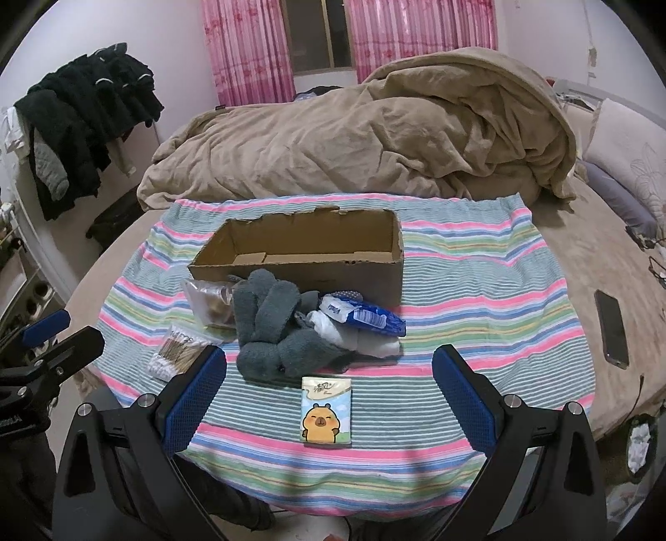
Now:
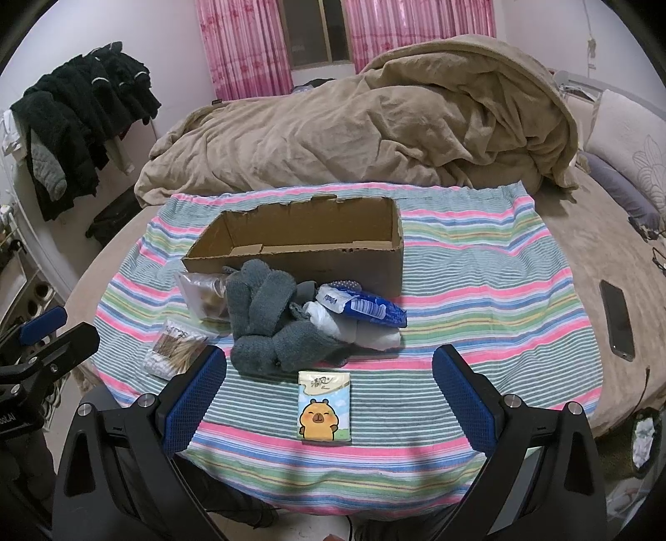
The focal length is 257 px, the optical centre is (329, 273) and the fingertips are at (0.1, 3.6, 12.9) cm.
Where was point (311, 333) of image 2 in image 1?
[315, 341]
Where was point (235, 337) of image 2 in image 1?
[241, 344]
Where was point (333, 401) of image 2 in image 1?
[334, 406]
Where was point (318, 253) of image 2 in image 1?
[322, 265]
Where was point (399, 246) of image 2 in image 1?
[400, 259]
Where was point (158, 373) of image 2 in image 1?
[164, 377]
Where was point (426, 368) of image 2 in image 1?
[424, 375]
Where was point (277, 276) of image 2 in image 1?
[282, 286]
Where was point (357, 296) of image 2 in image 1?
[359, 307]
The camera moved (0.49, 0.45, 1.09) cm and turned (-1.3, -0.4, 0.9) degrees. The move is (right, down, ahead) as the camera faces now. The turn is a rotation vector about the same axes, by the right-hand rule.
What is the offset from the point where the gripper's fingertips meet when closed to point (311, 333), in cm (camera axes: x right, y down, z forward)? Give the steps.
In image 1: (315, 341)
Lens distortion: small
Without the rotation = (315, 341) rotated by (1.3, 0.4, -0.9) degrees = (318, 335)
Shift in x = 318 - 311 = 7 px, too small to triangulate
Estimated depth ≈ 21.1 cm
Right of the camera = (x - centre x) × depth / focal length = (311 - 329) × 21.1 / 257 = -1.5 cm
Down from the camera = (y - centre y) × depth / focal length = (333 - 273) × 21.1 / 257 = 4.9 cm
Offset = (right, down, depth) - fingertips = (-1.5, 4.9, 21.1) - (0.1, 3.6, 12.9) = (-1.6, 1.3, 8.2) cm
Would the fingertips close on that exact spot? no
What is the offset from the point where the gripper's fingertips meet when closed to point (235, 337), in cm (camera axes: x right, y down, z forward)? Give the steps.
In image 1: (241, 344)
Lens distortion: too large to triangulate
Estimated depth ≈ 23.7 cm
Right of the camera ≈ -9.2 cm
Down from the camera ≈ 6.4 cm
Offset = (right, down, depth) - fingertips = (-9.2, 6.4, 23.7) - (0.1, 3.6, 12.9) = (-9.3, 2.8, 10.8) cm
Would the fingertips close on that exact spot? no
